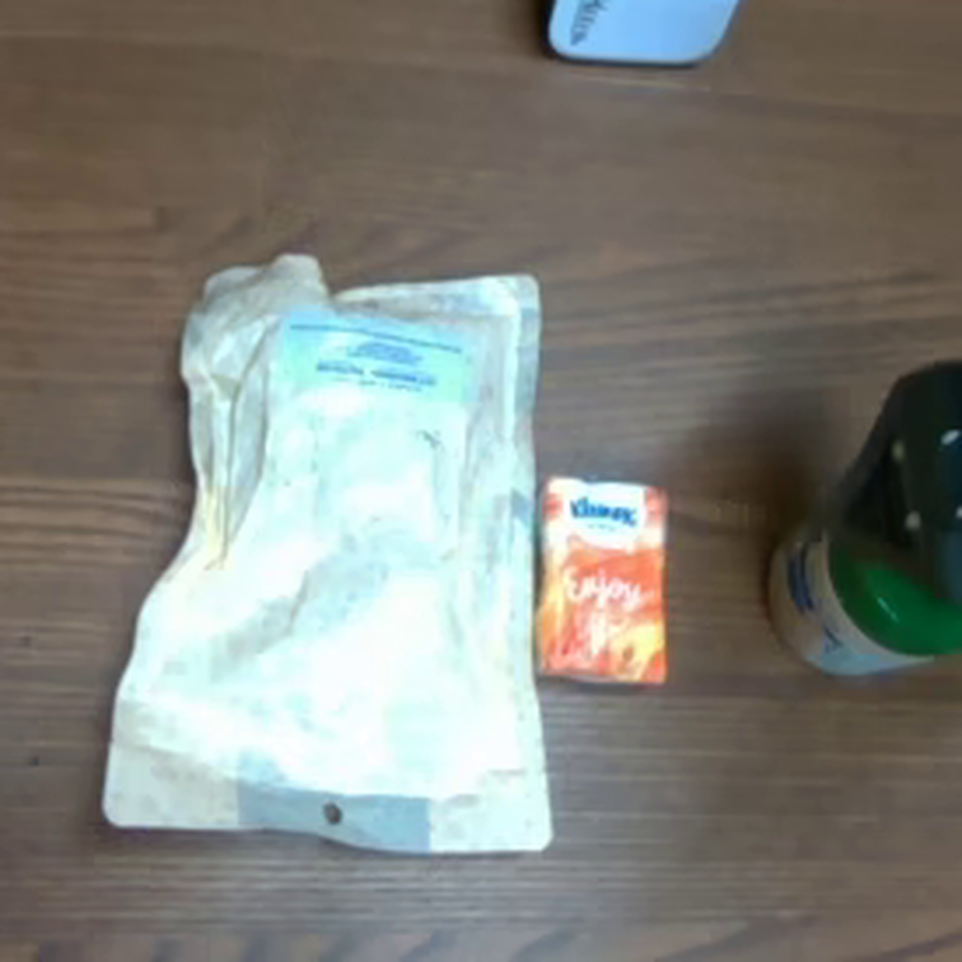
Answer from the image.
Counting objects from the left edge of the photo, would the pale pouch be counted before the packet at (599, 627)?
Yes.
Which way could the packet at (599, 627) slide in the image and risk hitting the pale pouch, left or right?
Left.
